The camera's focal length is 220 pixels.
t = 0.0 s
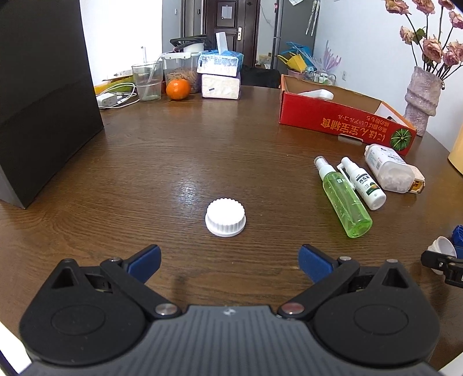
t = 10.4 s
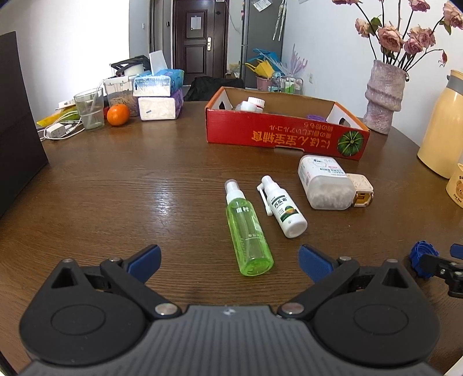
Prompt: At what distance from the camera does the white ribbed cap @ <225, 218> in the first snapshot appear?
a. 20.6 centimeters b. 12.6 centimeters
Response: a. 20.6 centimeters

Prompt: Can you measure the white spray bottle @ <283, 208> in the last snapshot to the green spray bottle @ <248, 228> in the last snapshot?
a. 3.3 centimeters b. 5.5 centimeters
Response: b. 5.5 centimeters

